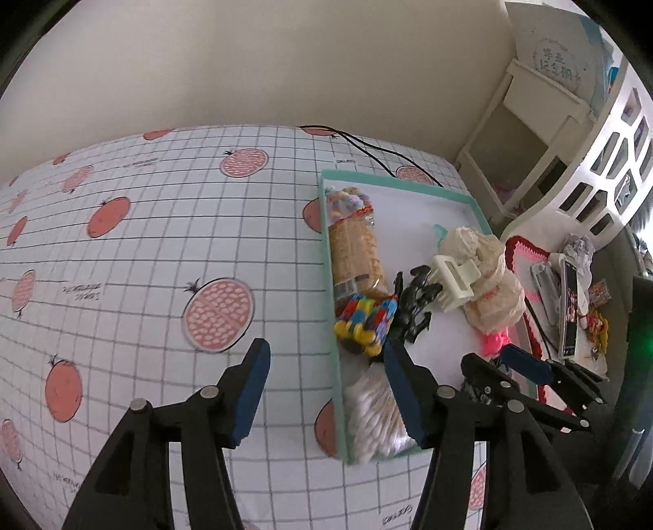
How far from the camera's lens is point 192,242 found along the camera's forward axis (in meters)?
0.227

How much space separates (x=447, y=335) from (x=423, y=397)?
0.178 metres

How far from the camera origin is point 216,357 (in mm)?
182

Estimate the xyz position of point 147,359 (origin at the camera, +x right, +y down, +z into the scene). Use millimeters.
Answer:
(-149, 67, 166)

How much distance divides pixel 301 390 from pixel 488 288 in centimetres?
20.6

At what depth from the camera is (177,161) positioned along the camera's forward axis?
281mm

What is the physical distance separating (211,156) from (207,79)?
0.683ft

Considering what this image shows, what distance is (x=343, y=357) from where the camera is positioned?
18.1 centimetres

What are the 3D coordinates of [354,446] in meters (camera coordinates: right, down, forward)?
(0.020, 0.110, 0.139)

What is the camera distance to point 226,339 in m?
0.191

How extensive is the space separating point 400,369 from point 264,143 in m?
0.355

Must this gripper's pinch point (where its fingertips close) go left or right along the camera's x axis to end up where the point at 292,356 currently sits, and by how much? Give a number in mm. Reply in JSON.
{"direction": "left", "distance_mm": 26}

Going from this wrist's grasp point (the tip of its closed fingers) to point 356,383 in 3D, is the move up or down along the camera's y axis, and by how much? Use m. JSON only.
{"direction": "down", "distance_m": 0.039}

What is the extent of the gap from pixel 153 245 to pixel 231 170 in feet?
0.458

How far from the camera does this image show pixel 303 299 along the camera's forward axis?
0.222 metres

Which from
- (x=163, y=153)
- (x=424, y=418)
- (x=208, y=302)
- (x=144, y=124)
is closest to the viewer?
(x=424, y=418)

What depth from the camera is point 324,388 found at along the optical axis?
0.188 m

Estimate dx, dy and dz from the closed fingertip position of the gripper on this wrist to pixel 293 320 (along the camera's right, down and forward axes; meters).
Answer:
(-0.026, -0.001, 0.080)

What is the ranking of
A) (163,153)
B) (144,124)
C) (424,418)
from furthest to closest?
(144,124)
(163,153)
(424,418)

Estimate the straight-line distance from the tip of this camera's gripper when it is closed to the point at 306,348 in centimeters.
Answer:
7.5

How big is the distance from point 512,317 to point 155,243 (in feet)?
1.234

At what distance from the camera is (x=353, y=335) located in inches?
6.49

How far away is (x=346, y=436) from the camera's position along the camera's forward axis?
14.6 cm

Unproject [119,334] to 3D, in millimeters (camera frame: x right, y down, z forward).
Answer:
(-186, 49, 168)

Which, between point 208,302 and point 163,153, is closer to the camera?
point 208,302

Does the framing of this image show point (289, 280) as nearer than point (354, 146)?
Yes

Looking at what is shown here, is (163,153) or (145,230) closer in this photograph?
(145,230)
